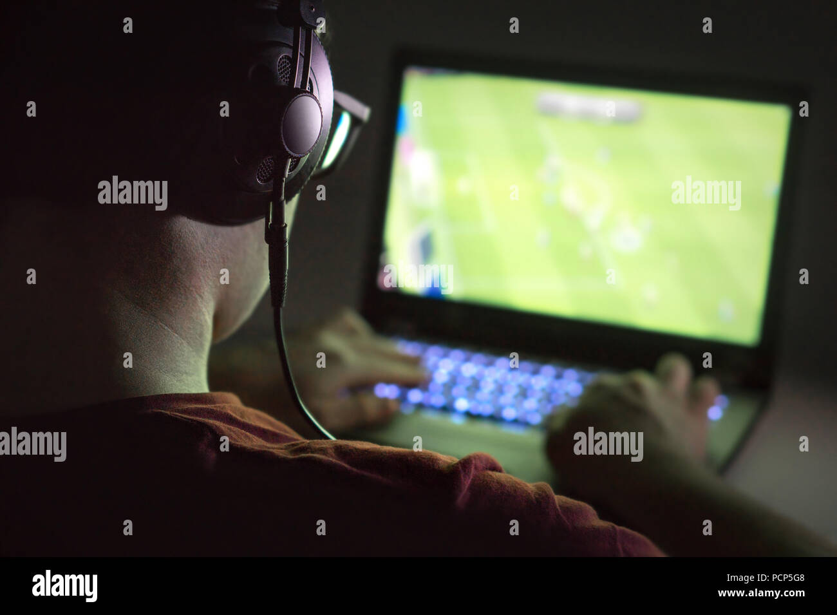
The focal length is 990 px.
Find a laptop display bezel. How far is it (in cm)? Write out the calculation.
Position in the image: (560, 327)
Edges: (373, 240), (787, 246)
Size in the image = sqrt((787 - 373)^2 + (246 - 240)^2) = 414 px
True size: about 34.9 cm
Depth = focal length * true size / size in the image = 990 * 34.9 / 414 = 83.5 cm
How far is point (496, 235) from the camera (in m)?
0.842
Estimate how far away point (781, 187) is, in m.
0.796
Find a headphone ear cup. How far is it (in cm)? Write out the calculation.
Position in the image: (248, 144)
Edges: (201, 219), (317, 38)
Size in the image = sqrt((317 - 201)^2 + (219 - 38)^2) = 215 px
True size: about 10.6 cm
Depth = focal length * true size / size in the image = 990 * 10.6 / 215 = 48.8 cm
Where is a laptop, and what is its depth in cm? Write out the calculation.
Position in the image: (575, 245)
Edges: (364, 305), (789, 181)
Size in the image = sqrt((789 - 364)^2 + (305 - 181)^2) = 443 px
True size: about 36.8 cm
Depth = focal length * true size / size in the image = 990 * 36.8 / 443 = 82.2 cm
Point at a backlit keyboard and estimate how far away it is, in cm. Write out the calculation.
Position in the image: (492, 386)
Edges: (376, 384), (725, 404)
Size in the image = sqrt((725 - 376)^2 + (404 - 384)^2) = 350 px
True size: about 27.7 cm
Depth = focal length * true size / size in the image = 990 * 27.7 / 350 = 78.4 cm
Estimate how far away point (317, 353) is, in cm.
78.6
